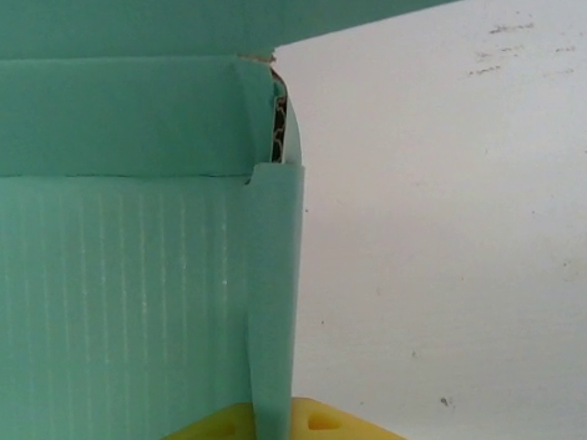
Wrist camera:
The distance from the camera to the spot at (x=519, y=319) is 8 inches.
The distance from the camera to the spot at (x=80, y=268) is 5 inches.
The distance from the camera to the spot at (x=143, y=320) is 5 inches.
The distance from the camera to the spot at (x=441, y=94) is 10 inches.
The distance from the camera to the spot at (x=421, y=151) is 9 inches.
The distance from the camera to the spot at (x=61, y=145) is 5 inches.
